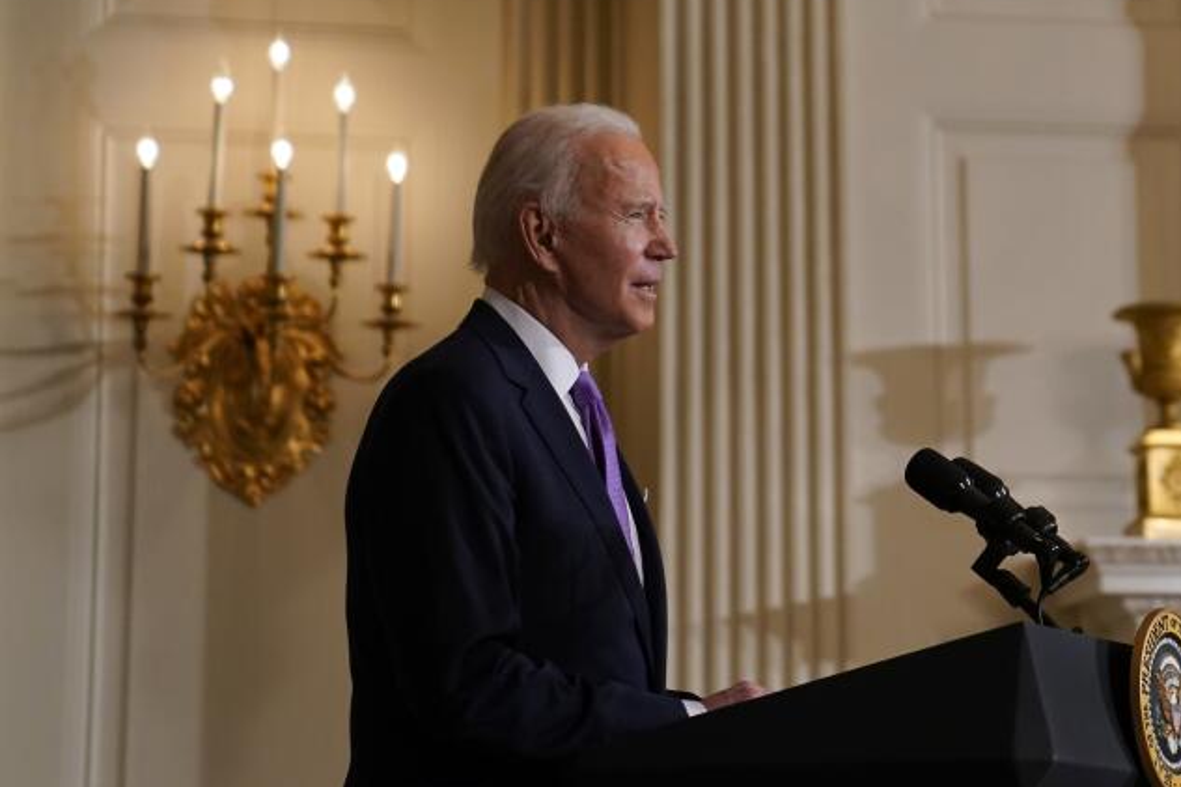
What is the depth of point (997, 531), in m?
5.570
